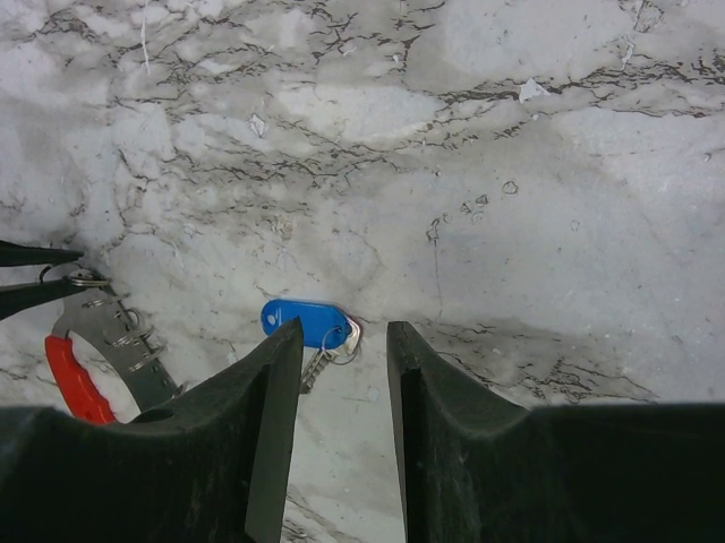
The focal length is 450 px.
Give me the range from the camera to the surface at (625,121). The surface at (625,121) sits about 16.0 centimetres away.
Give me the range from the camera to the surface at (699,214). The surface at (699,214) sits about 15.7 centimetres away.
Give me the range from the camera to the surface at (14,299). The surface at (14,299) sits about 22.5 centimetres away.
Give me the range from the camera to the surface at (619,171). The surface at (619,171) sits about 16.4 centimetres away.
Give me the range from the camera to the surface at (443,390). The surface at (443,390) sits about 8.6 centimetres away.
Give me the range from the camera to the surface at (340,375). The surface at (340,375) sits about 22.1 centimetres away.
